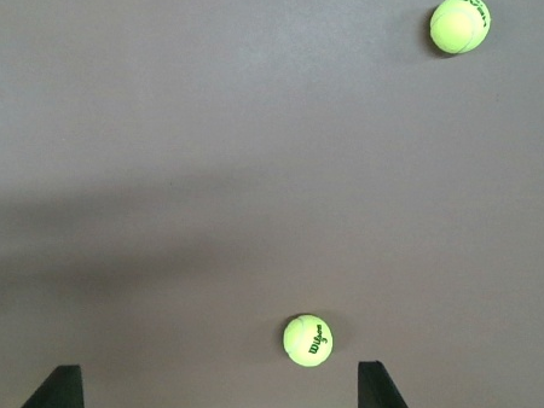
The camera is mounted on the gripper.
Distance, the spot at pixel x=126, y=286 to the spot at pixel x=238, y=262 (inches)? about 6.5 inches
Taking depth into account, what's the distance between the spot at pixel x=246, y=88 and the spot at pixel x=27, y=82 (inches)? about 11.2 inches
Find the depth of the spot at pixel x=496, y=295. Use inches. about 27.1 inches
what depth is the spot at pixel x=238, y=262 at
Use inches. about 26.0 inches
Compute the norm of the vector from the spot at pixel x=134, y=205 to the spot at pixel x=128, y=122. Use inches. about 4.5 inches
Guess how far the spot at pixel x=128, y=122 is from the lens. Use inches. about 23.9 inches
